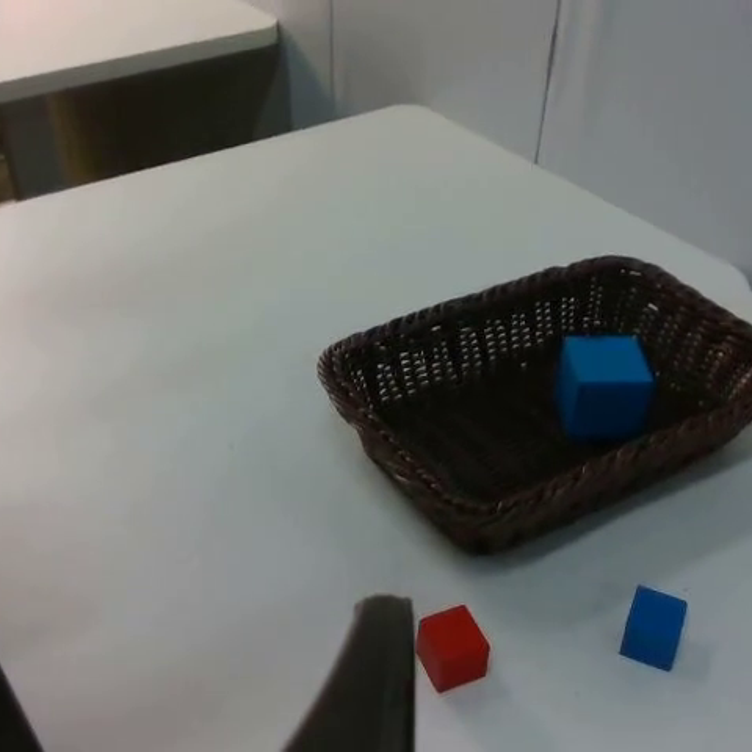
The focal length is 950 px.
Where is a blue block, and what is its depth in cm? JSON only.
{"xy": [654, 625], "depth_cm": 51.7}
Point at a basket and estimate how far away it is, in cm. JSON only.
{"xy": [442, 390], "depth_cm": 69.2}
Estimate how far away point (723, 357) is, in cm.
68.5
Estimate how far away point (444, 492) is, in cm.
54.0
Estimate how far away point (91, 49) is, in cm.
124.4
